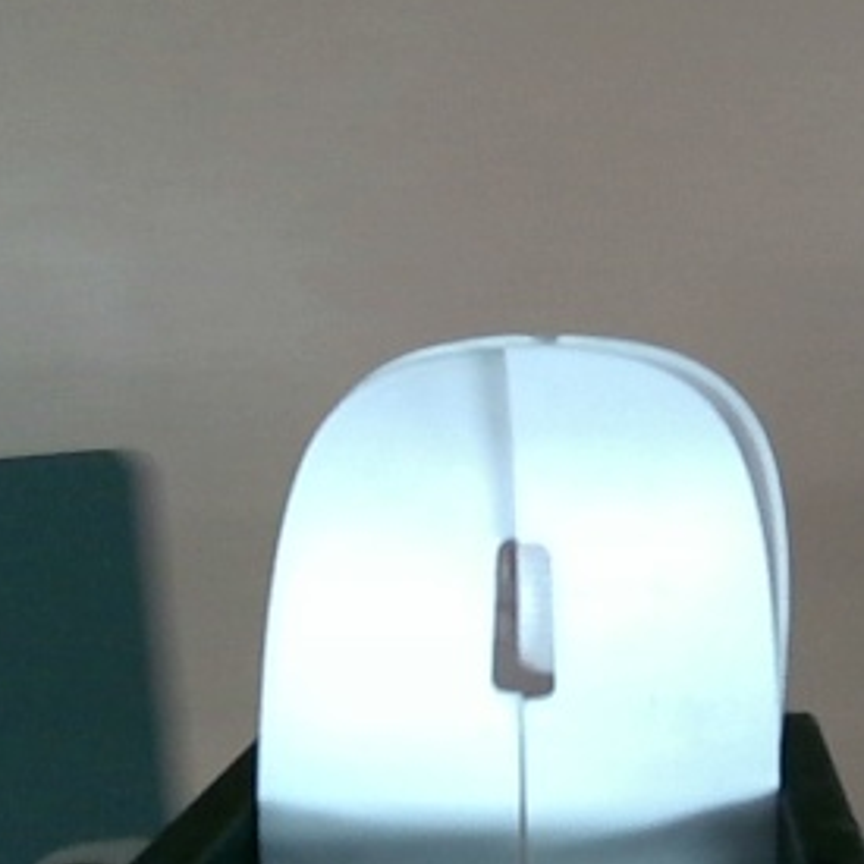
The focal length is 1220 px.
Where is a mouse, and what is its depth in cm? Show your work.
Location: (529, 589)
Edges: (262, 713), (780, 713)
Apparent size = 780 - 262 = 518 px
True size ≈ 5.5 cm
Depth = focal length × true size / apparent size = 1220 × 5.5 / 518 = 13.0 cm
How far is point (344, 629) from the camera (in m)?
0.130
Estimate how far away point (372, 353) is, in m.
0.400
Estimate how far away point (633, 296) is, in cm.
40.0
